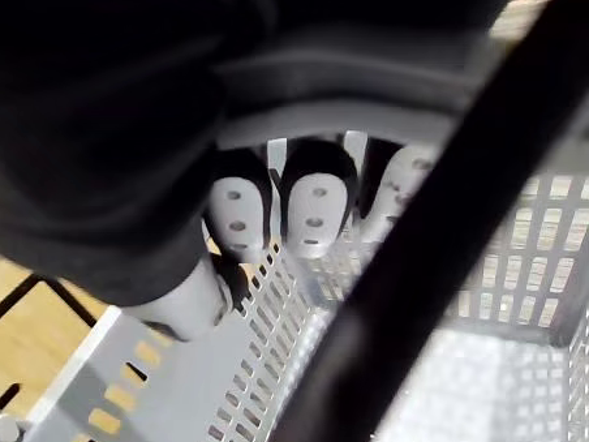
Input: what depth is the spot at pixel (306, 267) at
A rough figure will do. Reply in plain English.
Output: Around 345 millimetres.
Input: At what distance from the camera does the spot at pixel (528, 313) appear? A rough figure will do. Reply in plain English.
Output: Its depth is about 307 millimetres.
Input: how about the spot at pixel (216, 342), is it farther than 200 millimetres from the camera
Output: yes
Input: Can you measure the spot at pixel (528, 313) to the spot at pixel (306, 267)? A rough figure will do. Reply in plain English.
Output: About 167 millimetres, straight-line.
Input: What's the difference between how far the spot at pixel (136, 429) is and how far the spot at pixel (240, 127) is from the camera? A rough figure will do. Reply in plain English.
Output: Around 115 millimetres deeper.
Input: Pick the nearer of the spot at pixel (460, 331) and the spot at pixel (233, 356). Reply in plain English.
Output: That would be the spot at pixel (233, 356).
